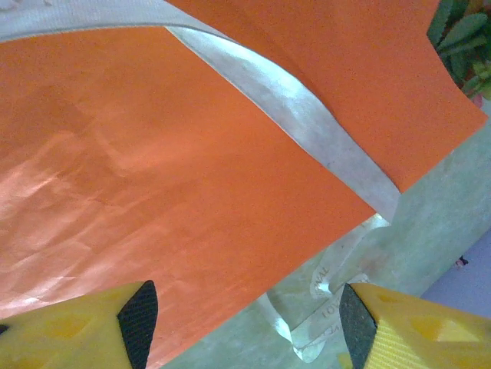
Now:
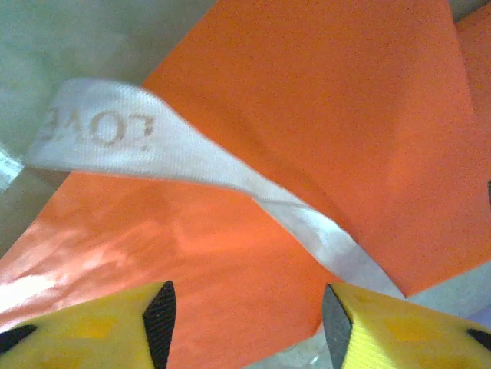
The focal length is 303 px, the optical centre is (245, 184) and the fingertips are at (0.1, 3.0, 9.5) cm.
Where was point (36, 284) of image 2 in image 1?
out of view
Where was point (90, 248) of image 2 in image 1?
[9, 174]
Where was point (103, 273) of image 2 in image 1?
[40, 203]
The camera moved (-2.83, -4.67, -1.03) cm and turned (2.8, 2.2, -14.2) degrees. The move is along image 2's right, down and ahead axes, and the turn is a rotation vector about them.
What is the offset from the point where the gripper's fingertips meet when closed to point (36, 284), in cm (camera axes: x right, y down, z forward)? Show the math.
Same point in image 1: out of view, so can't triangulate
Depth ≈ 12.1 cm
Right of the camera ≈ -8.5 cm
Down from the camera ≈ 4.0 cm
From the fingertips = (right, down, depth) − fingertips = (-8.5, 4.0, 12.1) − (0.1, 3.0, 9.5) = (-8.6, 1.0, 2.6) cm
Between the fingers? no
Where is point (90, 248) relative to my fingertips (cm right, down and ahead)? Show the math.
Same point in image 1: (9, 174)
Lens distortion: small
Without the rotation = (9, 174) rotated by (-2.8, -2.2, 14.2) degrees = (-1, 128)
Disparity in y = 128 − 248 = -120 px
Pixels from centre = 128 − 184 = -56 px
Depth = (focal length × move down − pixels from centre × move ahead) / disparity = (303 × (-4.67) − (-56) × (-1.03)) / (-120) = (-1415.01 − 57.68) / (-120) = -1472.69 / (-120) = 12.3 cm
Right of the camera = (x − centre x) × depth / focal length = (90 − 245) × 12.3 / 303 = -6.3 cm
Down from the camera = (y − centre y) × depth / focal length = (248 − 184) × 12.3 / 303 = 2.6 cm
From the fingertips = (right, down, depth) − fingertips = (-6.3, 2.6, 12.3) − (0.1, 3.0, 9.5) = (-6.4, -0.4, 2.8) cm
Between the fingers? no
